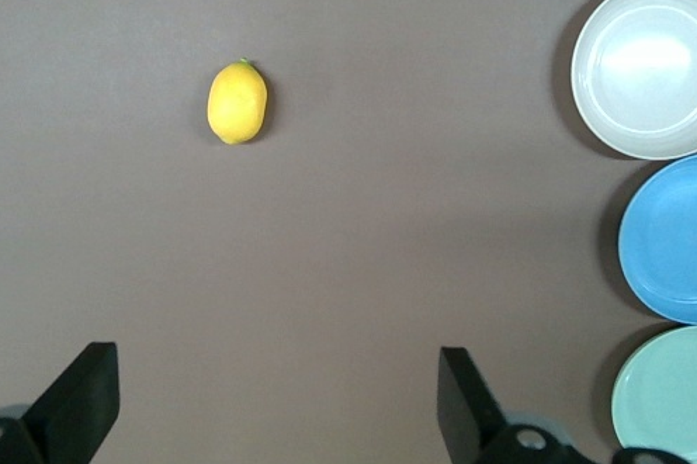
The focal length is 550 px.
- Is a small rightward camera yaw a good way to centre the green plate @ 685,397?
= yes
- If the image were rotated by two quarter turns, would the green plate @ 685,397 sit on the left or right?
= left
